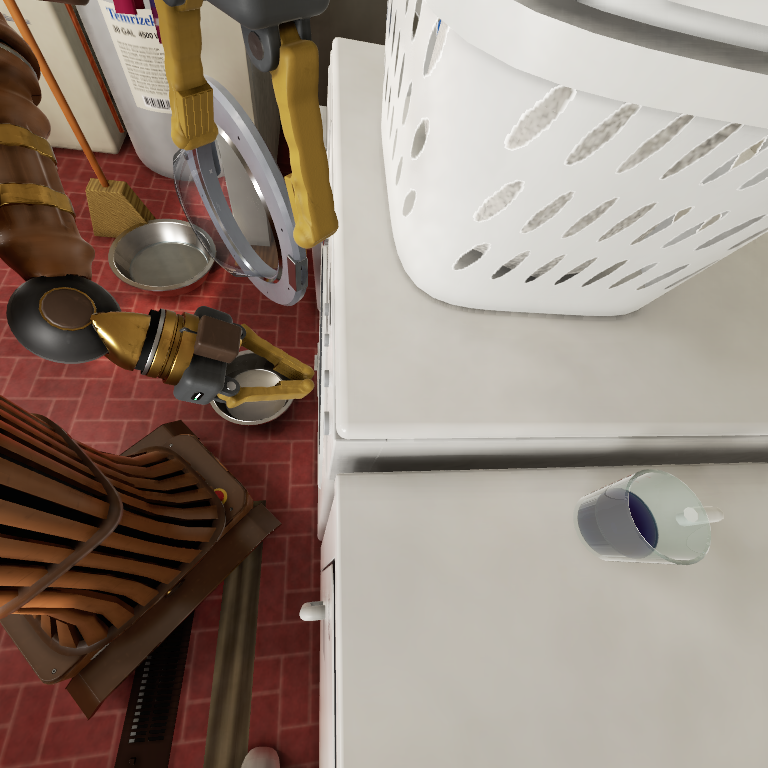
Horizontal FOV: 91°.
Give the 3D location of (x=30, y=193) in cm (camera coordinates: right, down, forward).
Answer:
(-26.3, -14.1, 27.8)

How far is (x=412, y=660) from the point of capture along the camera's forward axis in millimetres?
284

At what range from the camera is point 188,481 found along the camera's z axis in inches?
37.33

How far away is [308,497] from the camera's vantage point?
1.214m

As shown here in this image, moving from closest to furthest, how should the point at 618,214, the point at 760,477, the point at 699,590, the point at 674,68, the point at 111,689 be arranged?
the point at 674,68 → the point at 618,214 → the point at 699,590 → the point at 760,477 → the point at 111,689

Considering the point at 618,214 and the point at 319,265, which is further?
the point at 319,265

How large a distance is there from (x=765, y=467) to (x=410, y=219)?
482 millimetres

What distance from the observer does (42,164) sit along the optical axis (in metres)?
0.290

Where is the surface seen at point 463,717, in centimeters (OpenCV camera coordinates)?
(5.8, 24.4, 27.4)

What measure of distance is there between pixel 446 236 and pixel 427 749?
14.94 inches

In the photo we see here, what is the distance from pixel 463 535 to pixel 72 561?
576 mm

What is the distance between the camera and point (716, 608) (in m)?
0.341

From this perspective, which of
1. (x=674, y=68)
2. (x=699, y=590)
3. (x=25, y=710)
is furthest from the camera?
(x=25, y=710)

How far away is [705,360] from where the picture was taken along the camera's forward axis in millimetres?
407

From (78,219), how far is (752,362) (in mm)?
2152

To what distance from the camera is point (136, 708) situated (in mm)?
920

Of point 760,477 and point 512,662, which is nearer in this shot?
point 512,662

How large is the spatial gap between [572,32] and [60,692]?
1.457 metres

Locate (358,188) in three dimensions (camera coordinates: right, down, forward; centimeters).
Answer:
(-3.0, -23.1, 44.2)

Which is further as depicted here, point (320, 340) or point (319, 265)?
point (319, 265)

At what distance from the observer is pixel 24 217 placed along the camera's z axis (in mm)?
276

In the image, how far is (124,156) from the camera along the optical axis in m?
1.784

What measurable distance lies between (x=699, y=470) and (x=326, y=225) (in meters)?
0.459
